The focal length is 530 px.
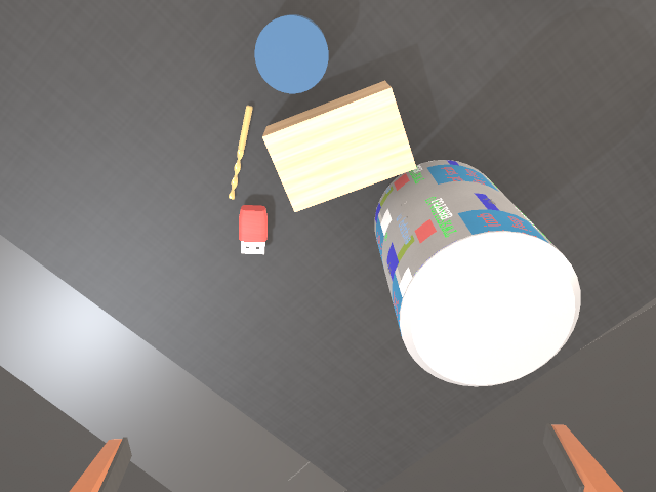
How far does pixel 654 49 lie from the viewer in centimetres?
27.5

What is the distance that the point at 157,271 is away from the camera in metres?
0.323

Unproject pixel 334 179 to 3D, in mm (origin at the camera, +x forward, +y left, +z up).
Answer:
(274, -3, 34)

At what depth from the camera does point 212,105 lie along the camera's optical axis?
0.282 m

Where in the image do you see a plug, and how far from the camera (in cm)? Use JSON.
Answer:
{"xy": [253, 229], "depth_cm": 30.1}

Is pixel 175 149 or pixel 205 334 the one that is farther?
pixel 205 334

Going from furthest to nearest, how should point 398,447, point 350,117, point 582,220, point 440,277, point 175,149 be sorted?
1. point 398,447
2. point 582,220
3. point 175,149
4. point 350,117
5. point 440,277

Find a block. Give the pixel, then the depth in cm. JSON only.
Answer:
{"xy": [339, 147], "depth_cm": 26.7}

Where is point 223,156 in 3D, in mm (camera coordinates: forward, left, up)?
(294, 58, 50)

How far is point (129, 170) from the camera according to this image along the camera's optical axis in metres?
0.296

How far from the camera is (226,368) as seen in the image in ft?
1.163

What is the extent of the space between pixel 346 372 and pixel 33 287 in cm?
20.7

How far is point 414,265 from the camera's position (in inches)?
8.36

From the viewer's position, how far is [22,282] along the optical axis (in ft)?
1.070

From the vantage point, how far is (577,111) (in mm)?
288

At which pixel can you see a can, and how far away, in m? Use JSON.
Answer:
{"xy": [472, 277], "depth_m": 0.204}

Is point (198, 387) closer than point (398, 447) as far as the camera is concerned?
Yes

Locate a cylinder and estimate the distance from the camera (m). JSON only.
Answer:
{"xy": [291, 53], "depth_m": 0.247}

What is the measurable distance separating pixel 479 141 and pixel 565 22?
72mm

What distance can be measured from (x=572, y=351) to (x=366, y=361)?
13.9cm

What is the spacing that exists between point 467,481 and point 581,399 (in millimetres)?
432
